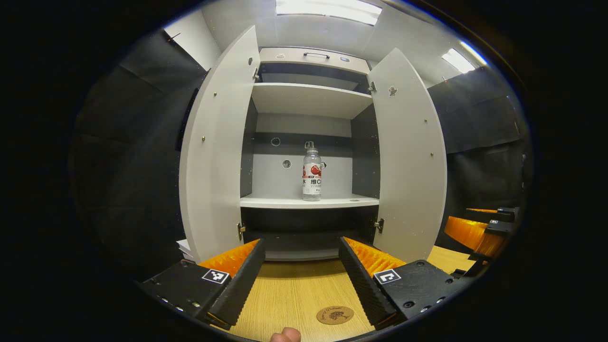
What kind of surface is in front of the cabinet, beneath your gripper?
A light wood-look tabletop.

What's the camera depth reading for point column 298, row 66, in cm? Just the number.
47.9

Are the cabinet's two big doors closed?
No, they're open.

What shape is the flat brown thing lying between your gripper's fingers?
It is round, like a flat disc.

